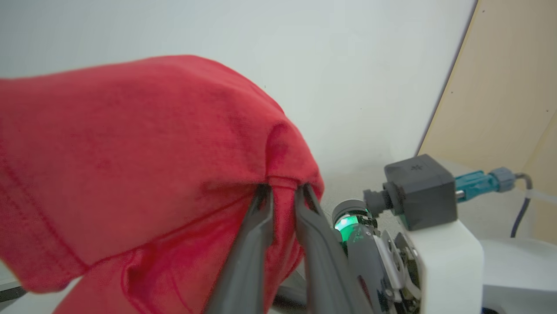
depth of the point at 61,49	417 millimetres
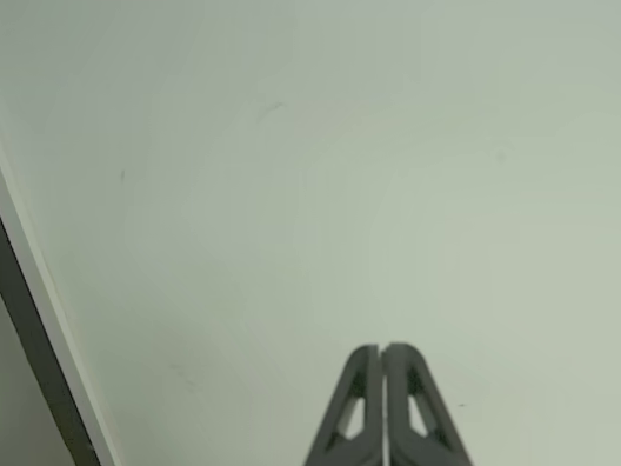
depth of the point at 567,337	690 millimetres
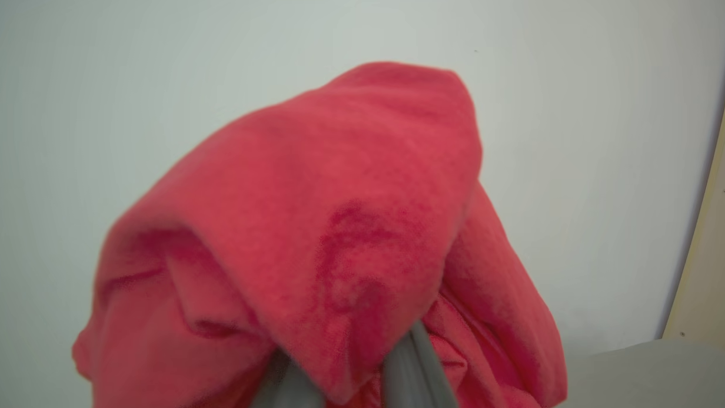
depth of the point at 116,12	456 millimetres
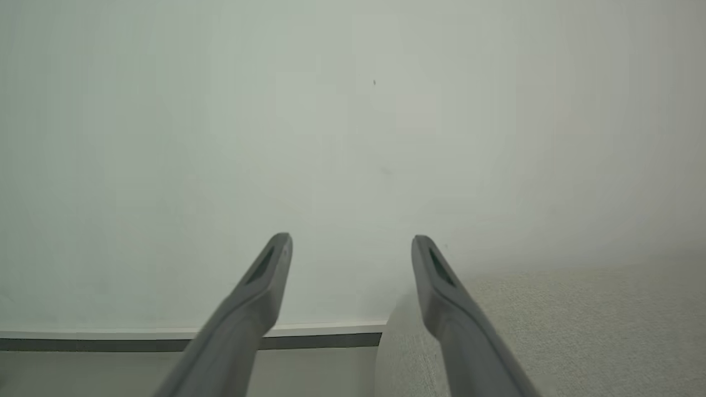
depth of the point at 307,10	520 millimetres
